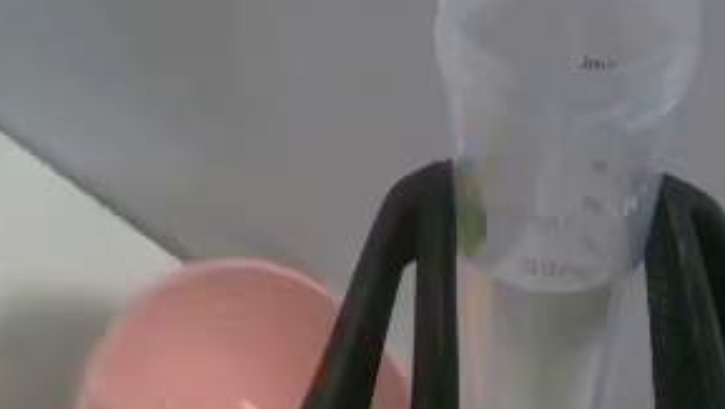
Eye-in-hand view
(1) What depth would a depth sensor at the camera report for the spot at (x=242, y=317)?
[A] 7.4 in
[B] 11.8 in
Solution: [B]
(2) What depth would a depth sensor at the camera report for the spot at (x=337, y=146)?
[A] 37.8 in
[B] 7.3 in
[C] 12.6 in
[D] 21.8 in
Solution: [C]
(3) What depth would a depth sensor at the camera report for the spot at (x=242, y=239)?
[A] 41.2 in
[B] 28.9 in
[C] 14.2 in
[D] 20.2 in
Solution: [C]
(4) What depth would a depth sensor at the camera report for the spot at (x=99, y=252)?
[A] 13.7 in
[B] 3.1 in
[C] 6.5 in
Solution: [A]
